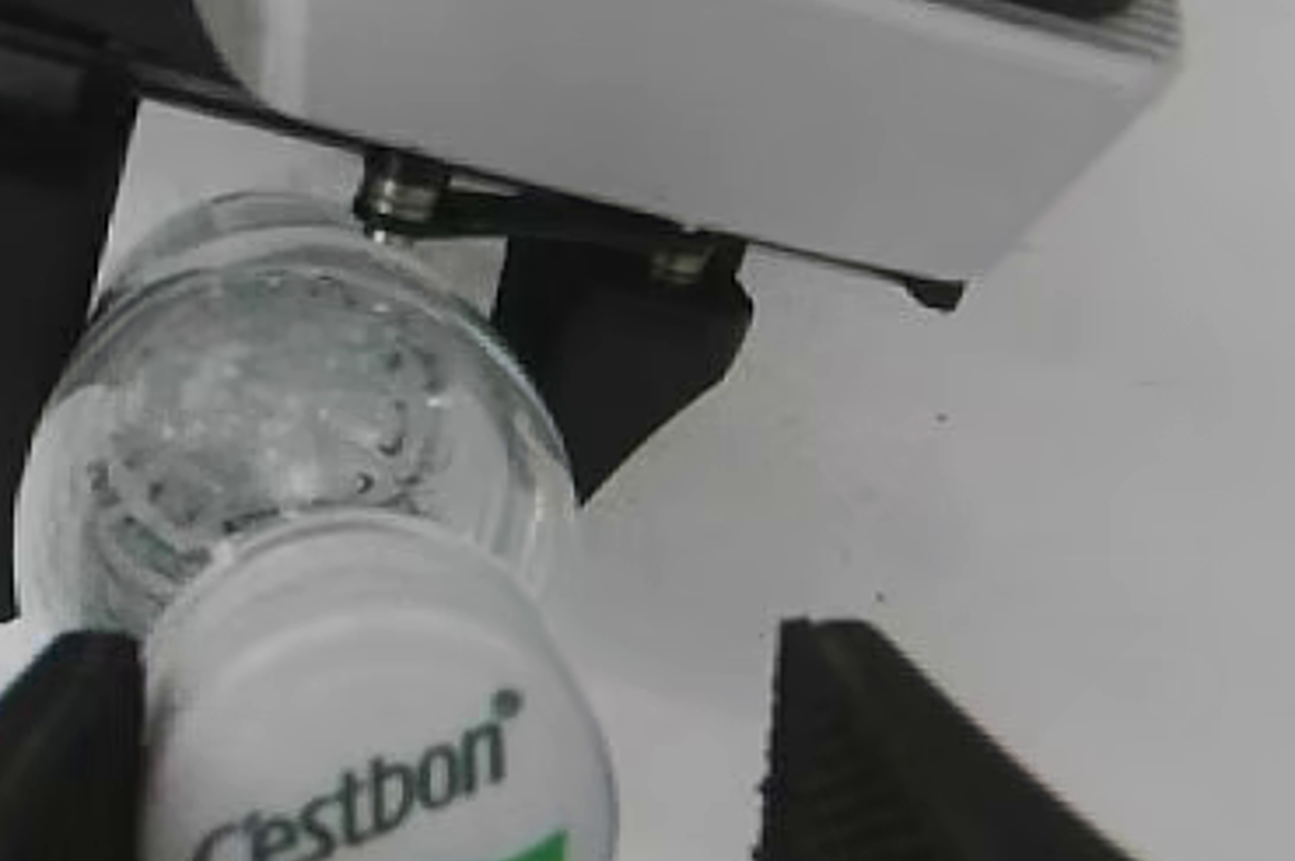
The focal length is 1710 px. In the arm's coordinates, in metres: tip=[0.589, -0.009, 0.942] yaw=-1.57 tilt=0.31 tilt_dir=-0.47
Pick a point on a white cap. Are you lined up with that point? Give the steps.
White cap: pixel (383, 817)
Spot straight below the gripper: (469, 755)
Offset right in the picture: about -0.006 m
Offset up in the picture: about -0.005 m
Picture right, in the arm's axes = (cos(yaw), sin(yaw)) = (cos(-1.57), sin(-1.57)) = (0.001, -1.000)
Picture up, in the arm's axes = (-sin(yaw), cos(yaw)) = (1.000, 0.001)
Move = offset right * picture right + offset up * picture up = -0.006 * (0.001, -1.000) + (-0.005) * (1.000, 0.001) = (-0.005, 0.006) m
Goal = tip + move = (0.589, -0.009) + (-0.005, 0.006) = (0.584, -0.003) m
Distance to move = sqrt((-0.005)^2 + 0.006^2) = 0.008 m
Lined up (within 0.02 m)? 0.008 < 0.02, so yes
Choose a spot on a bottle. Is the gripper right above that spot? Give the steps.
Bottle: pixel (295, 481)
Spot straight below the gripper: (469, 755)
Offset right in the picture: about -0.009 m
Offset up in the picture: about 0.010 m
Picture right, in the arm's axes = (cos(yaw), sin(yaw)) = (cos(-1.57), sin(-1.57)) = (0.001, -1.000)
Picture up, in the arm's axes = (-sin(yaw), cos(yaw)) = (1.000, 0.001)
Move = offset right * picture right + offset up * picture up = -0.009 * (0.001, -1.000) + 0.010 * (1.000, 0.001) = (0.010, 0.009) m
Goal = tip + move = (0.589, -0.009) + (0.010, 0.009) = (0.599, 0.000) m
Distance to move = sqrt(0.010^2 + 0.009^2) = 0.013 m
Lined up (within 0.02 m)? 0.013 < 0.02, so yes
